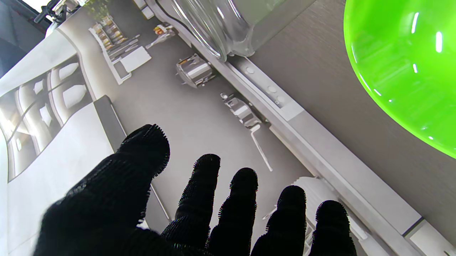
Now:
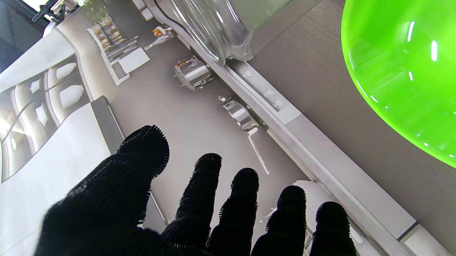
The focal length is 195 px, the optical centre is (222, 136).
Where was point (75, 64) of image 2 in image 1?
[77, 64]
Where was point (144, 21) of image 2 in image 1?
[145, 20]
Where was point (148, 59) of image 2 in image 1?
[149, 57]
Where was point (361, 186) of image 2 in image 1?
[365, 181]
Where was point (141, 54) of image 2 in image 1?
[143, 53]
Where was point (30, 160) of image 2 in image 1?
[35, 160]
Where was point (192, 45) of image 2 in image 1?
[193, 43]
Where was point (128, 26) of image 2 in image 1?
[129, 25]
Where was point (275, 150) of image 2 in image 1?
[278, 146]
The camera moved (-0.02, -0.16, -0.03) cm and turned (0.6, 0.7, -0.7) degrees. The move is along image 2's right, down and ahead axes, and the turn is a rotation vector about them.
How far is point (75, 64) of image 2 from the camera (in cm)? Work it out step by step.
Match in image 1: (77, 64)
Lens distortion: small
Without the rotation = (77, 64) rotated by (-0.6, -0.7, 0.7) degrees = (75, 64)
Shift in x = 75 - 75 = 0 px, too small to triangulate
Depth ≈ 76.2 cm
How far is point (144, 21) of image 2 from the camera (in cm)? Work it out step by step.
Match in image 1: (145, 20)
Lens distortion: small
Without the rotation = (145, 20) rotated by (-0.6, -0.7, 0.7) degrees = (144, 21)
Shift in x = 144 - 144 = 0 px, too small to triangulate
Depth ≈ 82.4 cm
